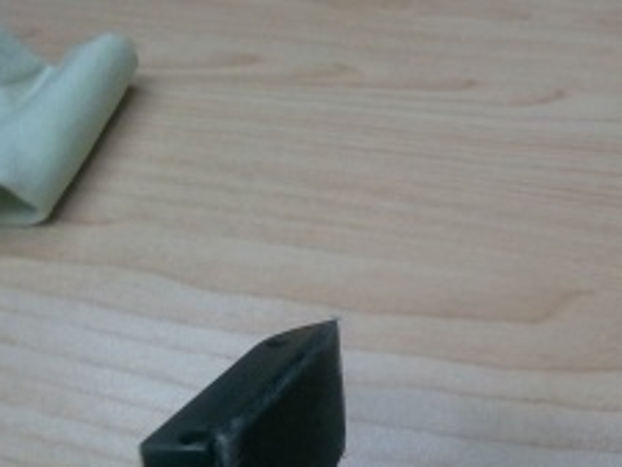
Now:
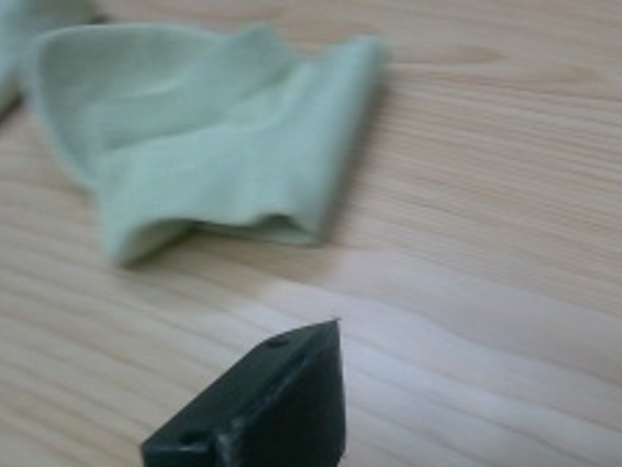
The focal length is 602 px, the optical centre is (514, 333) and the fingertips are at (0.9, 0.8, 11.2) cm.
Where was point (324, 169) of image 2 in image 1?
[52, 148]
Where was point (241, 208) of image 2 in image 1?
out of view
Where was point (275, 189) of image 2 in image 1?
out of view
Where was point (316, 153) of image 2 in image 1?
[44, 133]
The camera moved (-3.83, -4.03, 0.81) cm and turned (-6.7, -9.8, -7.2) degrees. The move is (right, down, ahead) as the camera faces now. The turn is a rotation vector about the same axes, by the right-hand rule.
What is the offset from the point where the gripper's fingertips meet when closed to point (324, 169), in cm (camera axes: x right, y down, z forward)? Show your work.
Match in image 1: (52, 148)
Lens distortion: small
With the camera's turn undone = (52, 148) rotated by (6.7, 9.8, 7.2) degrees = (209, 44)
Shift in y = 44 - 169 = -125 px
Pixels from centre = 44 - 333 = -289 px
Depth = (focal length × move down - pixels from centre × move ahead) / shift = (602 × (-4.03) - (-289) × 0.81) / (-125) = (-2426.06 - (-234.09)) / (-125) = -2191.97 / (-125) = 17.5 cm
Right of the camera = (x - centre x) × depth / focal length = (324 - 514) × 17.5 / 602 = -5.5 cm
Down from the camera = (y - centre y) × depth / focal length = (169 - 333) × 17.5 / 602 = -4.8 cm
From the fingertips = (right, down, depth) - fingertips = (-5.5, -4.8, 17.5) - (0.9, 0.8, 11.2) = (-6.4, -5.6, 6.3) cm
Between the fingers? no
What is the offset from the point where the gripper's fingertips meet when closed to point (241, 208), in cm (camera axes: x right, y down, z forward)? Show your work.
Match in image 1: out of view, so can't triangulate
Estimated depth ≈ 17.3 cm
Right of the camera = (x - centre x) × depth / focal length = (241 - 514) × 17.3 / 602 = -7.8 cm
Down from the camera = (y - centre y) × depth / focal length = (208 - 333) × 17.3 / 602 = -3.6 cm
From the fingertips = (right, down, depth) - fingertips = (-7.8, -3.6, 17.3) - (0.9, 0.8, 11.2) = (-8.7, -4.4, 6.1) cm
Between the fingers? no
